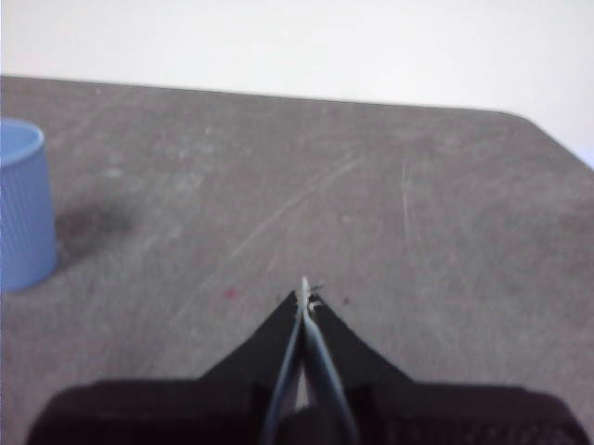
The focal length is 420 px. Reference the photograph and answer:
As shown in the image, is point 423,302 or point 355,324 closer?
point 355,324

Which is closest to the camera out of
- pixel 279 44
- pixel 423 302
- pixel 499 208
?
pixel 423 302

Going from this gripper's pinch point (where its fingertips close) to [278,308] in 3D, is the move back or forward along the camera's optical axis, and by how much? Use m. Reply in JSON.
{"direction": "back", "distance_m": 0.018}

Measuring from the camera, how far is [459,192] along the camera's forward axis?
485mm

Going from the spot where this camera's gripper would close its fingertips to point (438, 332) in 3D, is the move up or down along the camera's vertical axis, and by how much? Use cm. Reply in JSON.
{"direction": "down", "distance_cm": 5.5}

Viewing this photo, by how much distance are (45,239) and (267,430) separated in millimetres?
274

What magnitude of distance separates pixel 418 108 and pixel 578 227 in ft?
1.22

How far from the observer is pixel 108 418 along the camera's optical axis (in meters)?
0.05

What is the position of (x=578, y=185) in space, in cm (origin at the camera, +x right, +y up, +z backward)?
(34.2, 4.4, -52.4)

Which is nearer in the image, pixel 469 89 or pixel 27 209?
pixel 27 209

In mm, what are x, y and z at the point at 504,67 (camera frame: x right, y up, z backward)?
(335, 259, -706)

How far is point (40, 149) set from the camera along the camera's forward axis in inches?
10.44

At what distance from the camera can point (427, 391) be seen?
2.26 inches

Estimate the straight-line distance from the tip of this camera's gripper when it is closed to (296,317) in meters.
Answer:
0.03

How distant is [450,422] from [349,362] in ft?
0.11

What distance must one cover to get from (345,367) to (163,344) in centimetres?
22.3

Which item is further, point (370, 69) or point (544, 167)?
point (370, 69)

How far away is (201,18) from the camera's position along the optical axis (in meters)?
0.67

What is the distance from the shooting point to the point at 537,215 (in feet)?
1.49

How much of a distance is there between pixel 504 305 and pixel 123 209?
0.35m

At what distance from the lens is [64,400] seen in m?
0.05

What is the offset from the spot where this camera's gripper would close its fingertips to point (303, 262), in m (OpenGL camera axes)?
(-0.001, -0.010, -0.225)

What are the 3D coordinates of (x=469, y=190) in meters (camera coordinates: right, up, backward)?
(0.193, 0.036, -0.492)

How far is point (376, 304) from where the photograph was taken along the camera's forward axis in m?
0.32

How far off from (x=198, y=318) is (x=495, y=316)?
0.22 meters

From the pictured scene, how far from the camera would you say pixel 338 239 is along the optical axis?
39.0 cm

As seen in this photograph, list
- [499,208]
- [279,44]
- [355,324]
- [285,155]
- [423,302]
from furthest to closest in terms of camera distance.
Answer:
[279,44] → [285,155] → [499,208] → [423,302] → [355,324]
